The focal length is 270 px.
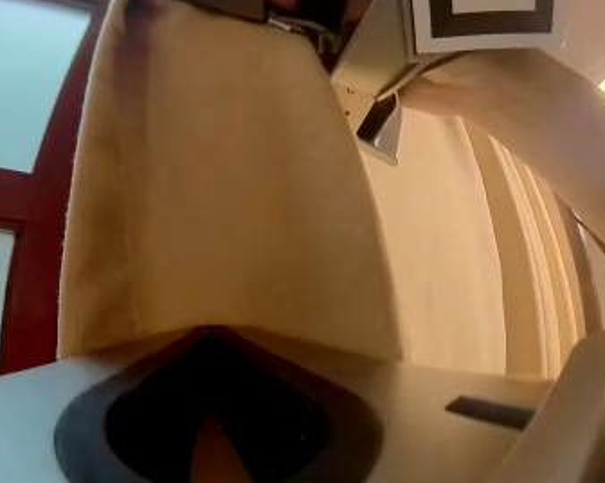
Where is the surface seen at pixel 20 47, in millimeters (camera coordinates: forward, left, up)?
(112, 237, 167)

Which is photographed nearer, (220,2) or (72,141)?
(220,2)

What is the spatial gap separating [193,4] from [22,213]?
0.569 ft

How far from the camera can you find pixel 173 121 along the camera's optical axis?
0.110 metres

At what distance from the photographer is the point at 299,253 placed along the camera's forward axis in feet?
0.439

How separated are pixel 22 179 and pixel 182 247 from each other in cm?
13.7

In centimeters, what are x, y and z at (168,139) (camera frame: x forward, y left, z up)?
(10.9, 6.1, 4.7)

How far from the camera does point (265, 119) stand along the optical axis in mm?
127

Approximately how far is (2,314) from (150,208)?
12.3cm

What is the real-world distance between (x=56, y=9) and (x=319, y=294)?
1.183ft

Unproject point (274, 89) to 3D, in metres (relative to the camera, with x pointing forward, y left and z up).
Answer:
(0.127, 0.011, 0.078)

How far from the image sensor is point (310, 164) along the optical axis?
135 millimetres

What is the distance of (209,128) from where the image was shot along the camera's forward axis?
0.118 metres

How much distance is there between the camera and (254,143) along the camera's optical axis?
0.126 meters

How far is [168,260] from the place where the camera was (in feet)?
0.368

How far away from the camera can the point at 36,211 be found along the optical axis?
120 millimetres

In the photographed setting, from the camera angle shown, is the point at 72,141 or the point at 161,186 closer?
the point at 161,186

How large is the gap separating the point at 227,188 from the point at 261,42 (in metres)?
0.084

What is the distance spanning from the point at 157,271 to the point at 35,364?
109mm

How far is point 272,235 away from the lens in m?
0.130
